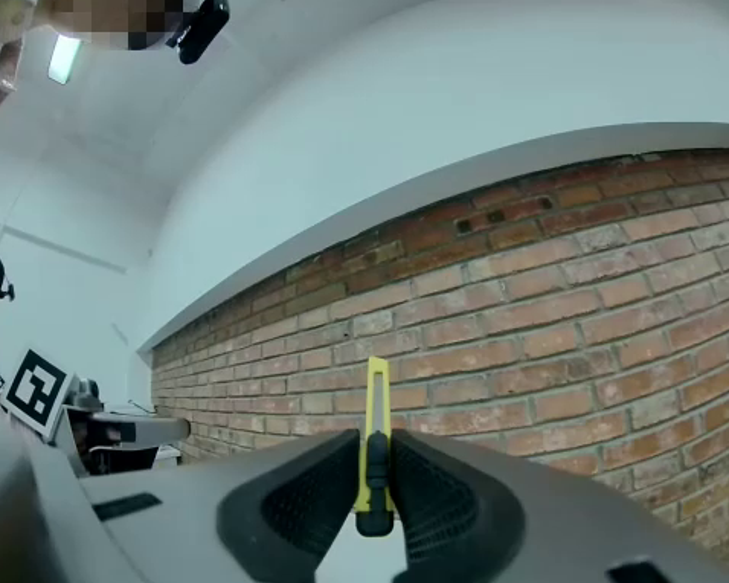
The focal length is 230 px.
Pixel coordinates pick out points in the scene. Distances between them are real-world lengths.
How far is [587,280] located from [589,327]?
0.300ft

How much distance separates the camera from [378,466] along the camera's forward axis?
0.090 meters

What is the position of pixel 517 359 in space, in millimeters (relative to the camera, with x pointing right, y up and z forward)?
(278, -118, 352)

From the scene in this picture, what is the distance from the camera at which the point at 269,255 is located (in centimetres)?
62.6

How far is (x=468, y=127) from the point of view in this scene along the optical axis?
40.5 cm

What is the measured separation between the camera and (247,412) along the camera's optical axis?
670mm

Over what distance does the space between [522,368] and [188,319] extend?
1.322 metres

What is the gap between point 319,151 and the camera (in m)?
0.645

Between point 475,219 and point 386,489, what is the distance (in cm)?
53.2

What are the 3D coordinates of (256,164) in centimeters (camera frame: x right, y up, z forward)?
(-45.1, 54.0, 88.1)

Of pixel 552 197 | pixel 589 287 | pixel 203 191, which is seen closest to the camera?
pixel 589 287

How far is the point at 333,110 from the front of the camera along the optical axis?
71.4 centimetres

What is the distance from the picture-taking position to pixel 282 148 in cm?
79.6

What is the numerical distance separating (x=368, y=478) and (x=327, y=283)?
1.913 ft

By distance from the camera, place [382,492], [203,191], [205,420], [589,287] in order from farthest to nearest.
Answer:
1. [203,191]
2. [205,420]
3. [589,287]
4. [382,492]

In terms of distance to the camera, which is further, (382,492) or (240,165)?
(240,165)

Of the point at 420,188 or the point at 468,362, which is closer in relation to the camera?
the point at 468,362

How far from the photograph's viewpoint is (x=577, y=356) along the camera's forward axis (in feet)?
0.976

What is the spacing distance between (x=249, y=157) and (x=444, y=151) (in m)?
0.950

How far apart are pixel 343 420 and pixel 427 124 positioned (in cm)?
71.3

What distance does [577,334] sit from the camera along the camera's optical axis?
0.309 meters

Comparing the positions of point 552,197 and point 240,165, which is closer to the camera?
point 552,197

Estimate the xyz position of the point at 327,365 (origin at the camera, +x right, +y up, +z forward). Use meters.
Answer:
(-0.097, -0.187, 0.563)
